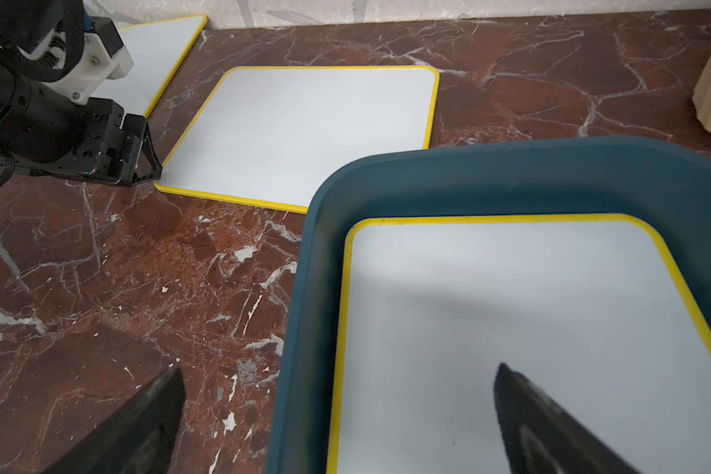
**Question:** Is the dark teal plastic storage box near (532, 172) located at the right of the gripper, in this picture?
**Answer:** Yes.

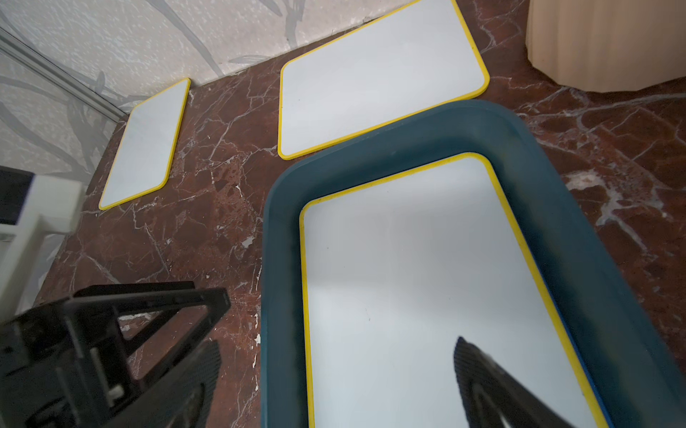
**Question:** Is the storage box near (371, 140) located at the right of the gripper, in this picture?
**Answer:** Yes.

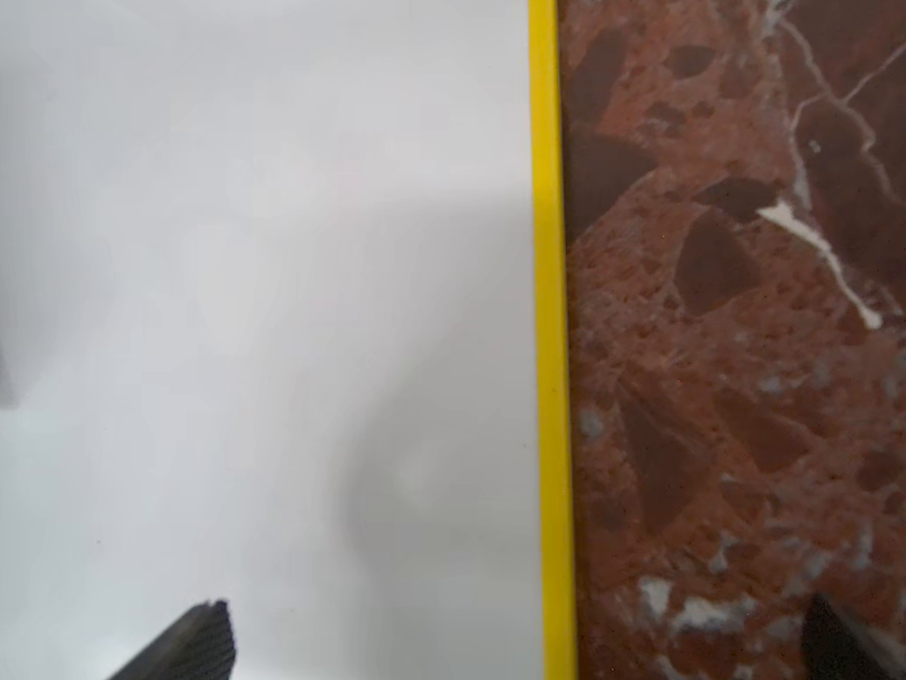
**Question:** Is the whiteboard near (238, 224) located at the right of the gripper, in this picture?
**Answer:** No.

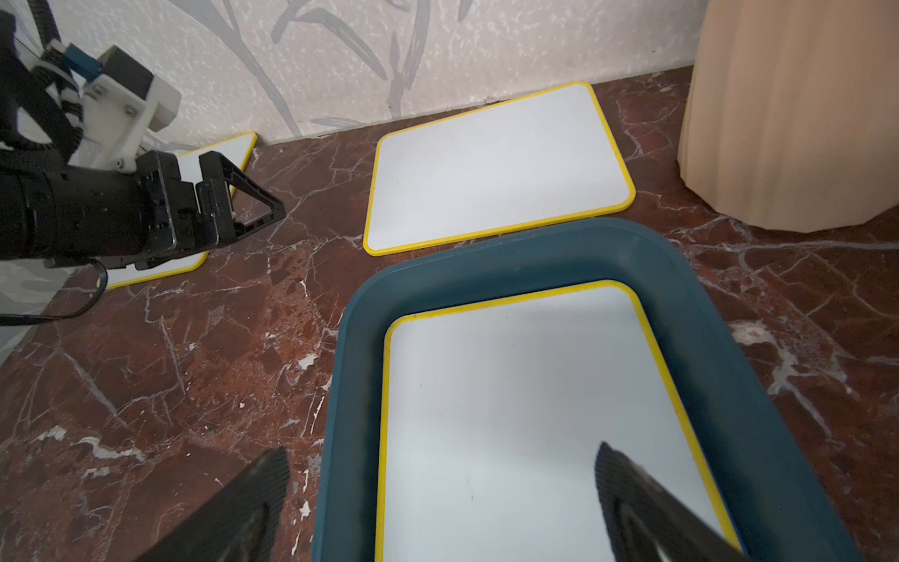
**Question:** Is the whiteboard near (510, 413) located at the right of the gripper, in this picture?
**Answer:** Yes.

